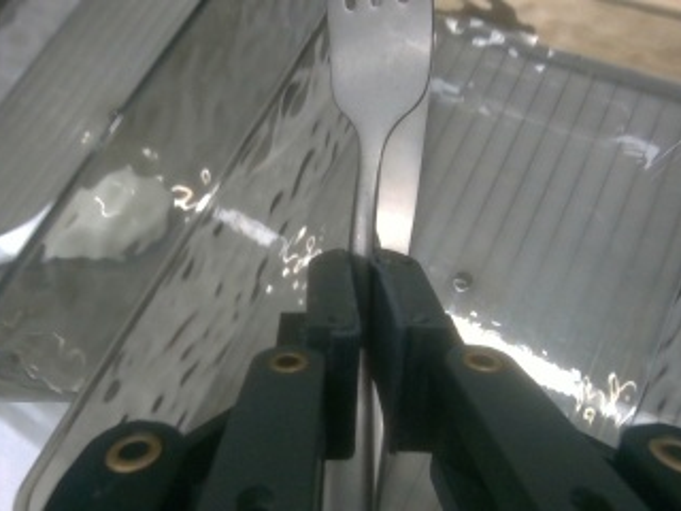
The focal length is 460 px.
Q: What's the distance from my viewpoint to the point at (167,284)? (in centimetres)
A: roughly 13.2 centimetres
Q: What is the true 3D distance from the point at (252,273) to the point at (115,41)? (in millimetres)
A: roughly 175 millimetres
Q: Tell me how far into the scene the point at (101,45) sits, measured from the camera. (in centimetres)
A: roughly 25.5 centimetres
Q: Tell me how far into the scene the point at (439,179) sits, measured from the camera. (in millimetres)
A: roughly 209 millimetres
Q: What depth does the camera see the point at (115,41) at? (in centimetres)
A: roughly 25.5 centimetres
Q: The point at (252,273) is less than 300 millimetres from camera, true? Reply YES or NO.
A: YES
